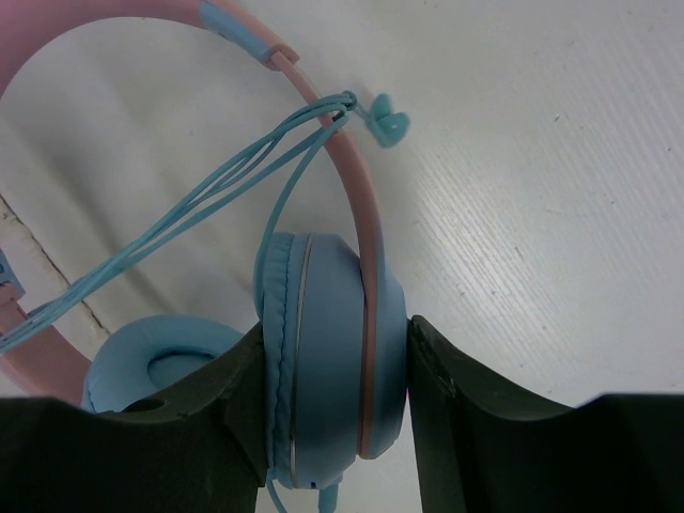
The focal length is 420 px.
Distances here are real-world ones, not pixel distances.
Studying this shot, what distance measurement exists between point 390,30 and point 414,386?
0.696 feet

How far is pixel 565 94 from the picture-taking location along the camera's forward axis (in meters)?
0.241

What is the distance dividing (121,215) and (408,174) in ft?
0.651

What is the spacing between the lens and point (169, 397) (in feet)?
0.264

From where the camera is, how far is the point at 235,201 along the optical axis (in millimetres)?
282

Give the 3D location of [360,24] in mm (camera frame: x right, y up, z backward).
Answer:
(10, 139, -249)

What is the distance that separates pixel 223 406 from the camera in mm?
77

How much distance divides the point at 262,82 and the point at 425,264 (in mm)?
154

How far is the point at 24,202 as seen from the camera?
0.298m

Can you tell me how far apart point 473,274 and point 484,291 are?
0.043 ft

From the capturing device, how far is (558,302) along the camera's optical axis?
0.265m

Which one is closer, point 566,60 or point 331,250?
point 331,250

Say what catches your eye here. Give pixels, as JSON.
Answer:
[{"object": "thin pale blue cable", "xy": [203, 208]}]

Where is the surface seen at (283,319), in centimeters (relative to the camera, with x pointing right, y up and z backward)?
(-1.7, -1.7, -12.0)

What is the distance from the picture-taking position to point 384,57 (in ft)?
0.823

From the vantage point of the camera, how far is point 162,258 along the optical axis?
0.974 ft

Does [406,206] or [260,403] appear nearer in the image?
[260,403]

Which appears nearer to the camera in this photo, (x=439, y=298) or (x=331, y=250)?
(x=331, y=250)
